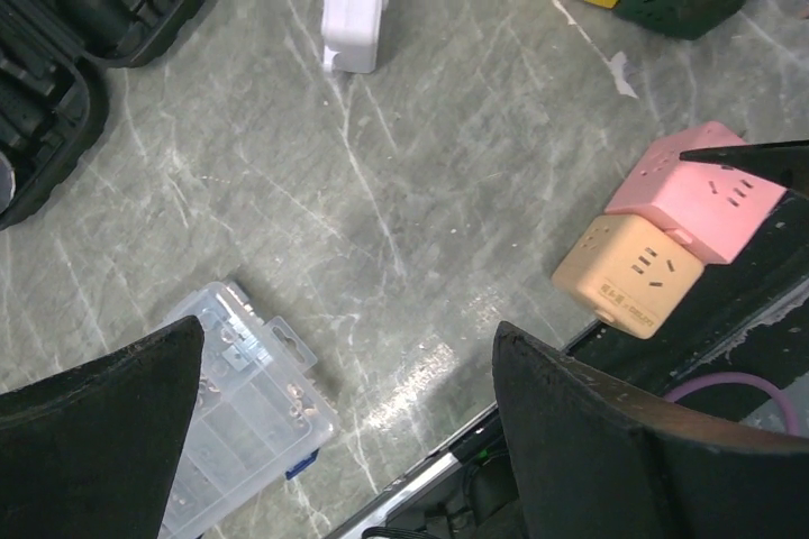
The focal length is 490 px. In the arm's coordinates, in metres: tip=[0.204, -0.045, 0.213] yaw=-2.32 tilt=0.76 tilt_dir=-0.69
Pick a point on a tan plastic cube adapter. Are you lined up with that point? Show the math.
Tan plastic cube adapter: pixel (628, 272)
Spot straight below the gripper: (378, 261)
Offset right in the picture: about 0.151 m
Offset up in the picture: about 0.002 m
Picture right, in the arm's axes = (cos(yaw), sin(yaw)) = (cos(-2.32), sin(-2.32)) = (-0.681, -0.732)
Picture up, in the arm's axes = (-sin(yaw), cos(yaw)) = (0.732, -0.681)
Move = offset right * picture right + offset up * picture up = 0.151 * (-0.681, -0.732) + 0.002 * (0.732, -0.681) = (-0.101, -0.112) m
New position = tip + move = (0.204, -0.045) + (-0.101, -0.112) = (0.103, -0.157) m
Length of the move = sqrt((-0.101)^2 + (-0.112)^2) = 0.151 m
Lined up (within 0.02 m)? 0.151 >= 0.02, so no
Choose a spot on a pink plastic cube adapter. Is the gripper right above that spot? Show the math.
Pink plastic cube adapter: pixel (707, 202)
Spot straight below the gripper: (378, 261)
Offset right in the picture: about 0.188 m
Offset up in the picture: about 0.043 m
Picture right, in the arm's axes = (cos(yaw), sin(yaw)) = (cos(-2.32), sin(-2.32)) = (-0.681, -0.732)
Picture up, in the arm's axes = (-sin(yaw), cos(yaw)) = (0.732, -0.681)
Move = offset right * picture right + offset up * picture up = 0.188 * (-0.681, -0.732) + 0.043 * (0.732, -0.681) = (-0.097, -0.167) m
New position = tip + move = (0.204, -0.045) + (-0.097, -0.167) = (0.107, -0.212) m
Length of the move = sqrt((-0.097)^2 + (-0.167)^2) = 0.193 m
Lined up (within 0.02 m)? 0.193 >= 0.02, so no
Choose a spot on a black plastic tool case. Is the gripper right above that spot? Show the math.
Black plastic tool case: pixel (62, 38)
Spot straight below the gripper: (378, 261)
Offset right in the picture: about -0.203 m
Offset up in the picture: about 0.146 m
Picture right, in the arm's axes = (cos(yaw), sin(yaw)) = (cos(-2.32), sin(-2.32)) = (-0.681, -0.732)
Picture up, in the arm's axes = (-sin(yaw), cos(yaw)) = (0.732, -0.681)
Move = offset right * picture right + offset up * picture up = -0.203 * (-0.681, -0.732) + 0.146 * (0.732, -0.681) = (0.245, 0.049) m
New position = tip + move = (0.204, -0.045) + (0.245, 0.049) = (0.449, 0.004) m
Length of the move = sqrt(0.245^2 + 0.049^2) = 0.250 m
Lined up (within 0.02 m)? 0.250 >= 0.02, so no
